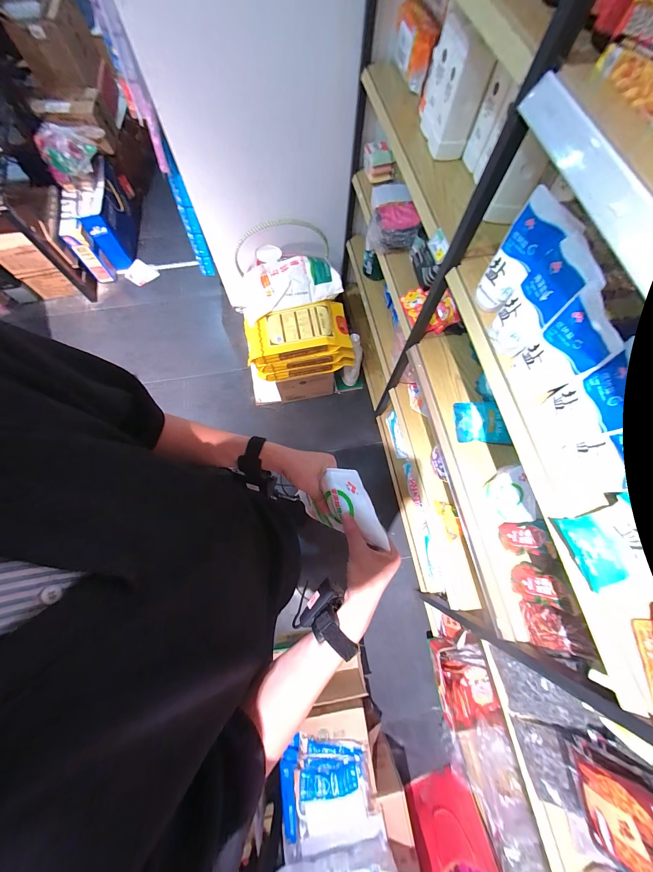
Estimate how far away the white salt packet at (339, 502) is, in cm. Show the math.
Edges: (336, 467), (375, 548)
True size: about 14.8 cm
Size in pixels = sqrt((375 - 336)^2 + (548 - 467)^2) = 90 px
Focal length: about 290 px
Depth = focal length * true size / size in pixels = 290 * 14.8 / 90 = 47.7 cm
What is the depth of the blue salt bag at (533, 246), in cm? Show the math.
Edges: (475, 299), (571, 214)
True size: about 24.7 cm
Size in pixels = sqrt((571 - 475)^2 + (299 - 214)^2) = 128 px
Depth = focal length * true size / size in pixels = 290 * 24.7 / 128 = 56.0 cm
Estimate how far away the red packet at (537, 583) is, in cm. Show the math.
Edges: (511, 572), (572, 604)
True size: about 15.9 cm
Size in pixels = sqrt((572 - 511)^2 + (604 - 572)^2) = 69 px
Depth = focal length * true size / size in pixels = 290 * 15.9 / 69 = 66.8 cm
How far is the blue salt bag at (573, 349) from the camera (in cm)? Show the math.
Edges: (513, 382), (601, 295)
True size: about 21.2 cm
Size in pixels = sqrt((601 - 513)^2 + (382 - 295)^2) = 124 px
Depth = focal length * true size / size in pixels = 290 * 21.2 / 124 = 49.6 cm
